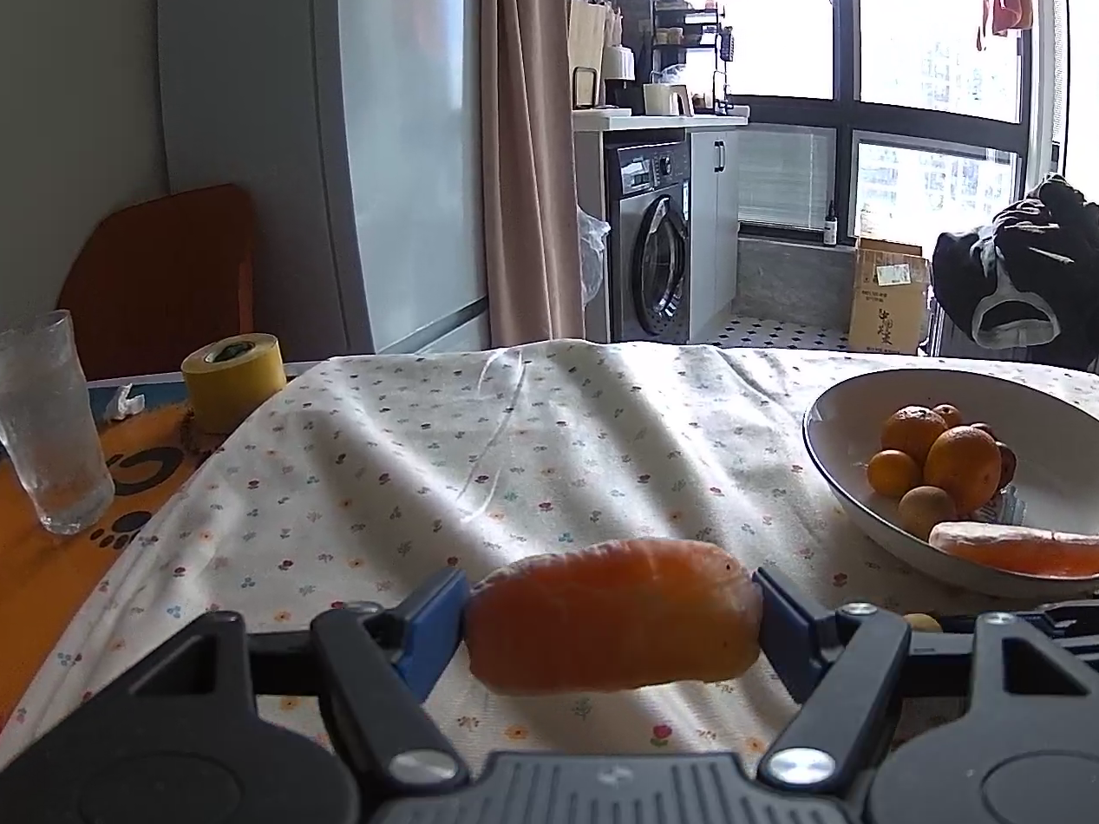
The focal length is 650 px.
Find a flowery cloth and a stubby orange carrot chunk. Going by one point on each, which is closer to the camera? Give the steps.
Flowery cloth: pixel (382, 474), depth: about 32.8 cm
Stubby orange carrot chunk: pixel (627, 614), depth: about 12.5 cm
Comparison: 12.5 < 32.8
Answer: stubby orange carrot chunk
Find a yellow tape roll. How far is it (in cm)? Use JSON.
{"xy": [232, 376], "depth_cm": 39.7}
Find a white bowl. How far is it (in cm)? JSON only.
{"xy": [1080, 477], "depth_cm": 29.7}
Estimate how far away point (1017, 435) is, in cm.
33.5
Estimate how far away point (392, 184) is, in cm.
91.5
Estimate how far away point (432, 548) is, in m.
0.280
